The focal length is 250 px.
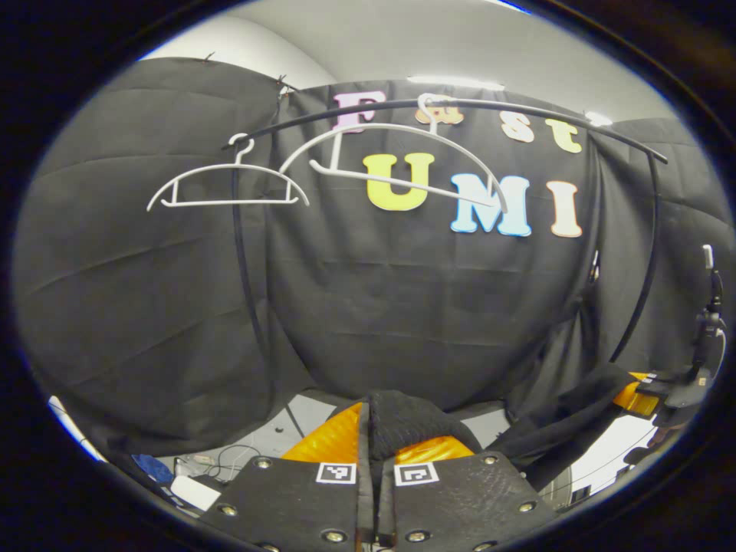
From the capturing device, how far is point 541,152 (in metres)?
0.793

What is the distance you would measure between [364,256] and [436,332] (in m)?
0.524

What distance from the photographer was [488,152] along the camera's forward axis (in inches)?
35.33

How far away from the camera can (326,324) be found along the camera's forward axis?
1.198 m

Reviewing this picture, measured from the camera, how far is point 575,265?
853mm

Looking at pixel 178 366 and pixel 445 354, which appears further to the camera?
pixel 445 354

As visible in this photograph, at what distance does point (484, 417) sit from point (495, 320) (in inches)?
27.04

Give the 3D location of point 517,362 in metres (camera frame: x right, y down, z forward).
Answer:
(0.796, 0.522, 1.055)

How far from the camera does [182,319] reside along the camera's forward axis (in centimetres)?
73.0

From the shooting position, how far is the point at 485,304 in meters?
1.009

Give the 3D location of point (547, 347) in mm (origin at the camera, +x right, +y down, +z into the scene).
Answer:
(962, 433, 995)

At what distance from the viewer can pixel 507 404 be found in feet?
3.537

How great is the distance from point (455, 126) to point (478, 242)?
66.2 centimetres

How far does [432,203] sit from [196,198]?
1.003 meters

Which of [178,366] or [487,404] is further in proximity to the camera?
[487,404]

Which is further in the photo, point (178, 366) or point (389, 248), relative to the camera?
point (389, 248)

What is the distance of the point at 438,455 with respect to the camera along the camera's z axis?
7.6cm

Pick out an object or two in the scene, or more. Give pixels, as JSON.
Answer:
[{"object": "black garment", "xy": [412, 422]}, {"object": "black rail", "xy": [535, 111]}]
